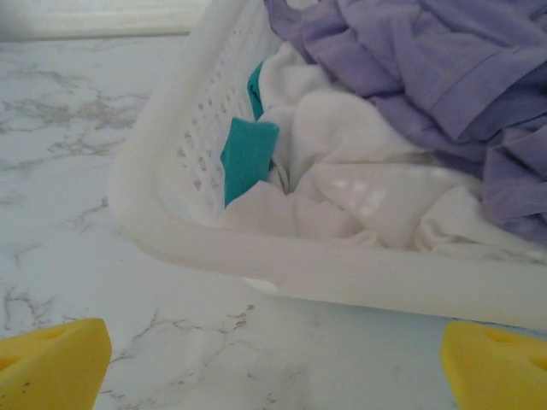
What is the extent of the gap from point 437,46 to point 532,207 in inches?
3.51

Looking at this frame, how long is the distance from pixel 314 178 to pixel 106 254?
0.463 ft

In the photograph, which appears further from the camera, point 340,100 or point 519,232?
point 340,100

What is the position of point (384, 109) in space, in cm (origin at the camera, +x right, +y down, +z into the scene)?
(5.6, -5.0, 17.0)

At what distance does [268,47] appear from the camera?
0.820 feet

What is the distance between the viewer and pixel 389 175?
166 millimetres

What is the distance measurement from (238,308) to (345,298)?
0.341 feet

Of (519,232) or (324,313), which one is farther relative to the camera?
(324,313)

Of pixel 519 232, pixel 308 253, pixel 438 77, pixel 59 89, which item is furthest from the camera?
pixel 59 89

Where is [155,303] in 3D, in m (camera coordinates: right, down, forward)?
(-0.067, 0.055, 0.192)

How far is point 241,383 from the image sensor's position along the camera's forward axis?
0.165 m

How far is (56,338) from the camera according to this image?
7.7 cm

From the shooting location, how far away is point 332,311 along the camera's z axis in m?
0.187

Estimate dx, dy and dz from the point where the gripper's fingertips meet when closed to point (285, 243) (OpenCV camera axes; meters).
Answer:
(0.003, -0.026, 0.005)

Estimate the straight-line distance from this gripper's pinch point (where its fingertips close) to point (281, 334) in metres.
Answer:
0.092

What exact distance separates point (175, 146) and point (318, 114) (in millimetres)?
81

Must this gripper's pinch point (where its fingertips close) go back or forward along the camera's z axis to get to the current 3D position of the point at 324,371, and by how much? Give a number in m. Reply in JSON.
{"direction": "forward", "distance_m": 0.074}

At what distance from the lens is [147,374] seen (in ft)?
0.554

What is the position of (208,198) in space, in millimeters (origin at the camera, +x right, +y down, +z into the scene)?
(-29, -4, 154)

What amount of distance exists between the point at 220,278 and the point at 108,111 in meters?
0.211

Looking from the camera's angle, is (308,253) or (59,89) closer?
(308,253)

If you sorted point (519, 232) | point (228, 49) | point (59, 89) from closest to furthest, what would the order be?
point (519, 232) < point (228, 49) < point (59, 89)

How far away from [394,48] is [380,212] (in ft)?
0.276

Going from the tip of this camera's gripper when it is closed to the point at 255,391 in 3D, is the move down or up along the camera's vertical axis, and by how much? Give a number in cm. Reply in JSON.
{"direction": "down", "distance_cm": 5.4}

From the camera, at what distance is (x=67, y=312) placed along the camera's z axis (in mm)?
191

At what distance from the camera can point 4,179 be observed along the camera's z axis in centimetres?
25.9

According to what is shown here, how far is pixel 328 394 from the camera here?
16.1 centimetres
